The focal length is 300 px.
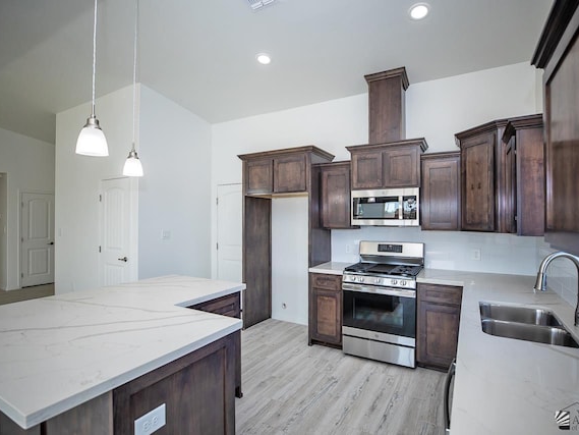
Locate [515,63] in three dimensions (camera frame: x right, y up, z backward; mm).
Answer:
(2300, 1562, -2945)

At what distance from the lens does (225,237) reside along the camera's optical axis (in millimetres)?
5013

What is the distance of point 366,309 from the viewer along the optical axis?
3.15 meters

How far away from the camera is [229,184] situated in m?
4.98

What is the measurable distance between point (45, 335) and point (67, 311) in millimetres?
402

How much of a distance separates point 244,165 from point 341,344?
8.42ft

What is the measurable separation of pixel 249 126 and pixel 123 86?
175 cm

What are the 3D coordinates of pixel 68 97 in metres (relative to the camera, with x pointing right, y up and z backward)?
(-3.29, 1.80, -4.68)

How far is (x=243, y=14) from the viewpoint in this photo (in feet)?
9.08

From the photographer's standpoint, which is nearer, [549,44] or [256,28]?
[549,44]

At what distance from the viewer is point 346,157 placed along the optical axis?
393cm

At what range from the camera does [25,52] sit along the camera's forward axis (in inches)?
145

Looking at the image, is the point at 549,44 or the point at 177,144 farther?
the point at 177,144

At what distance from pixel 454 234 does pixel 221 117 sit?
3.82 meters

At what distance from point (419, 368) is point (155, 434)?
2.57 metres

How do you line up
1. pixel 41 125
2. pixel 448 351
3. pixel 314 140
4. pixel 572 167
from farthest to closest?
pixel 41 125, pixel 314 140, pixel 448 351, pixel 572 167

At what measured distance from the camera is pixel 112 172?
4.40 m

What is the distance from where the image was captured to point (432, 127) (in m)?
3.39

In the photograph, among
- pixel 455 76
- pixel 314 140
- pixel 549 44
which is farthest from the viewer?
pixel 314 140

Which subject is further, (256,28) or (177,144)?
(177,144)

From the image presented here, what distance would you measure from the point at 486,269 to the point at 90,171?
557cm

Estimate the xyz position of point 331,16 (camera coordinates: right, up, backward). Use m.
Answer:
(0.37, 1.77, -2.64)

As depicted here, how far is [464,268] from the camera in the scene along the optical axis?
3180 mm
